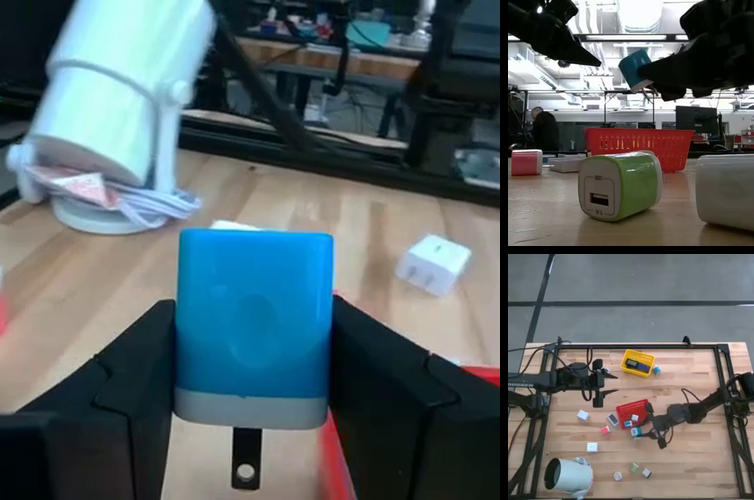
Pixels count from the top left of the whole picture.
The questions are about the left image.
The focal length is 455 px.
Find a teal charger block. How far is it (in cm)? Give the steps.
Position in the image: (254, 323)
Edge pixels: (248, 428), (258, 229)
Span in pixels = sqrt((258 - 248)**2 + (428 - 229)**2) = 199 px
True span ~ 3.9 cm
Distance = focal length * true span / span in pixels = 455 * 3.9 / 199 = 8.9 cm
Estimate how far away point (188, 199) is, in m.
0.388
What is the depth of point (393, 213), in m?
0.440
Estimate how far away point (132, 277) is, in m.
0.316
